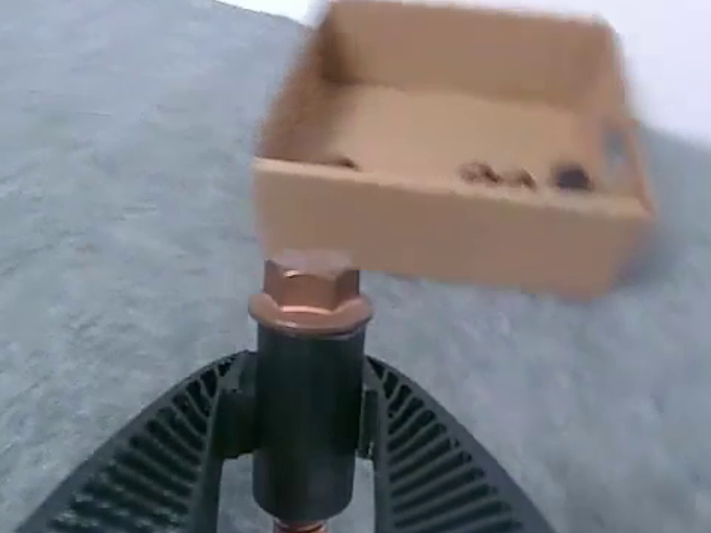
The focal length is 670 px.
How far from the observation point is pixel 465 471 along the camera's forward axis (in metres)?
0.10

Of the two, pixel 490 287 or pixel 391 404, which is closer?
pixel 391 404

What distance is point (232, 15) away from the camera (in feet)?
1.79

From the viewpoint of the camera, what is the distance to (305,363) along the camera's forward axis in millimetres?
116

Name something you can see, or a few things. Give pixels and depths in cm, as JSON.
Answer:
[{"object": "black sleeve", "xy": [306, 432], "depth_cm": 12.1}]

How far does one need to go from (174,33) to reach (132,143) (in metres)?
0.14

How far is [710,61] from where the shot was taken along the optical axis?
16.74 inches

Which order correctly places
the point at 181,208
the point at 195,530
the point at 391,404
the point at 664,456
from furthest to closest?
1. the point at 181,208
2. the point at 664,456
3. the point at 391,404
4. the point at 195,530

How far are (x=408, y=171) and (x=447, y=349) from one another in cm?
13.4

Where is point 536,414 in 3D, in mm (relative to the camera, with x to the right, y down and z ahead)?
(83, 68, 312)

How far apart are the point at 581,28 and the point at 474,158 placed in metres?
0.11

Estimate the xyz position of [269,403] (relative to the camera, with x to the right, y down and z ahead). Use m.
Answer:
(-0.015, 0.024, 0.120)

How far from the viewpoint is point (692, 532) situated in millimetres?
278

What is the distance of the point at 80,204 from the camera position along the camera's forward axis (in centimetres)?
39.3

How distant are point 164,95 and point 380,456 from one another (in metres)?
0.42

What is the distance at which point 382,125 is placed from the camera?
452 mm

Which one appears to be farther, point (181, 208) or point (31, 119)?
point (31, 119)

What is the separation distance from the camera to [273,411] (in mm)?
120
